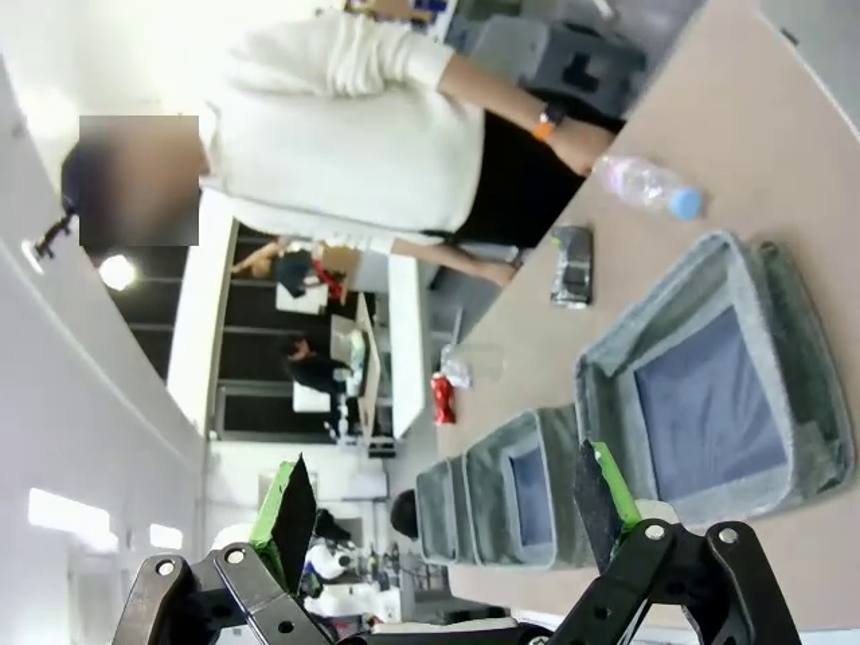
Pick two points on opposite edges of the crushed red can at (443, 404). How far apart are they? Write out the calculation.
Real size ~ 12.2 cm
Edges: (442, 374), (444, 423)
Size in the image = sqrt((444 - 442)**2 + (423 - 374)**2) = 49 px
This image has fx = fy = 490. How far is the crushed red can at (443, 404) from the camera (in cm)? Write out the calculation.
Depth = focal length * real size / size in the image = 490 * 12.2 / 49 = 122.0 cm
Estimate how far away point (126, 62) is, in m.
2.995
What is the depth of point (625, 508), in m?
0.103
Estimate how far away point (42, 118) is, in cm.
284.0
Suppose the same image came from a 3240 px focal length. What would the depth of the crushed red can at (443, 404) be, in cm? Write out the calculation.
Depth = focal length * real size / size in the image = 3240 * 12.2 / 49 = 806.7 cm
